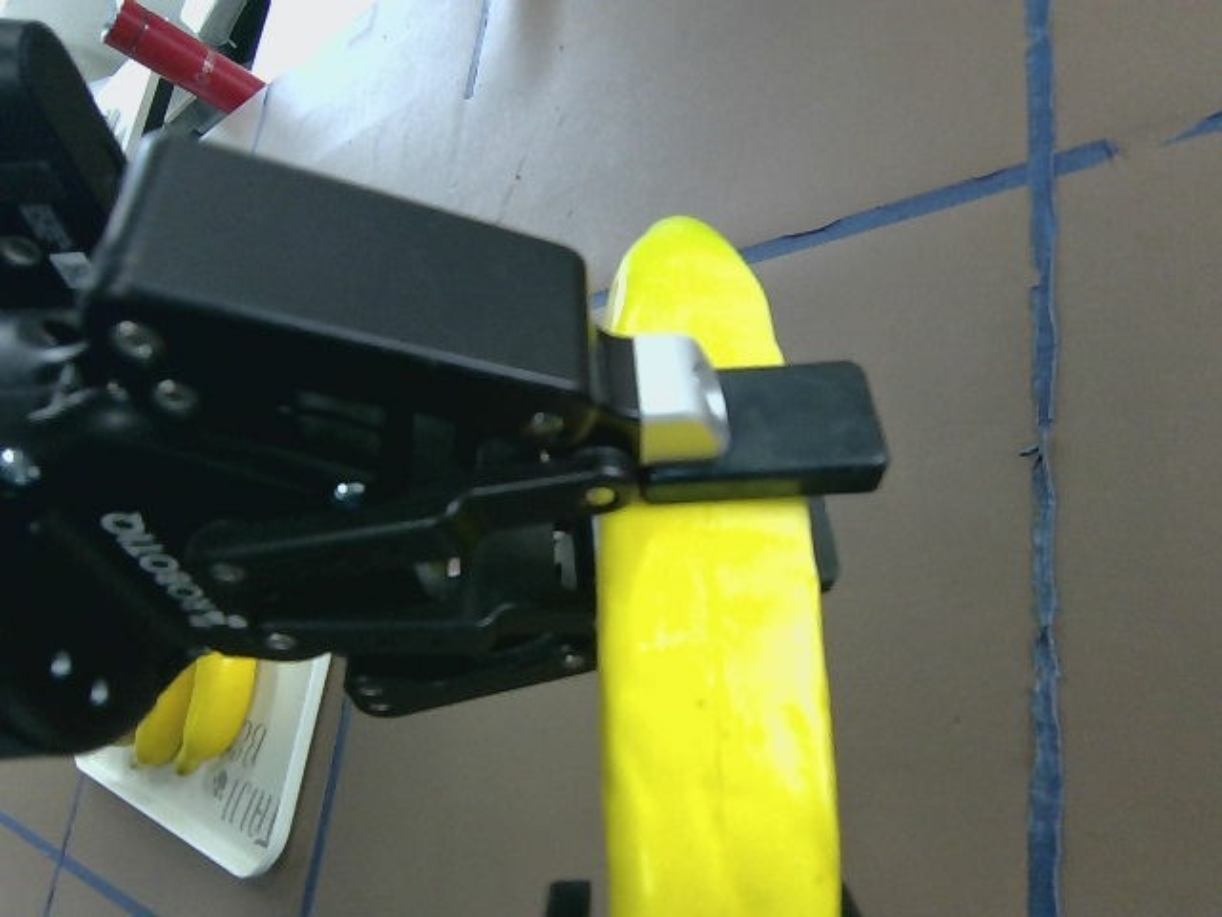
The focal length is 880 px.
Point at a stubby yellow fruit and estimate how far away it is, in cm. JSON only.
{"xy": [718, 774], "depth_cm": 11.9}
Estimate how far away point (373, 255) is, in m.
0.118
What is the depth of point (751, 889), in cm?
11.4
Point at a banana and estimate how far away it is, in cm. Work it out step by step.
Position in the image: (222, 696)
Edge pixels: (188, 710), (241, 722)
Apparent size = √((241 - 188)² + (722 - 710)²) = 54 px
Real size ≈ 3.8 cm
Distance from the camera = focal length · real size / apparent size = 880 · 3.8 / 54 = 61.9 cm
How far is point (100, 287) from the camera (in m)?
0.104
